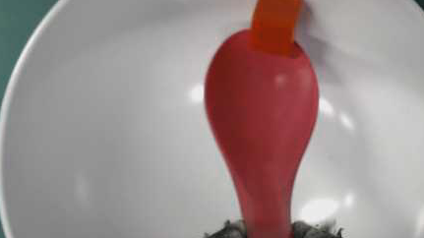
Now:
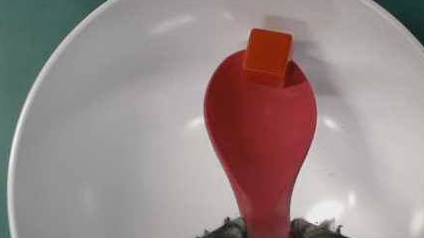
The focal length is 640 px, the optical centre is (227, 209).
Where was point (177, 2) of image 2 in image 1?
out of view
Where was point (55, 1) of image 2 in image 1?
out of view
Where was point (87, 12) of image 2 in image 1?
out of view
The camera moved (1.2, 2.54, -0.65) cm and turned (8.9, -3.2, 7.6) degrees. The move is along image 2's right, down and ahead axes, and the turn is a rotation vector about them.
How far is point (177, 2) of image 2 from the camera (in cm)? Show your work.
Same point in image 1: out of view, so can't triangulate
Estimated depth ≈ 22.0 cm
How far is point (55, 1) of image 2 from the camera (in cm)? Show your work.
Same point in image 1: out of view, so can't triangulate
Estimated depth ≈ 27.9 cm
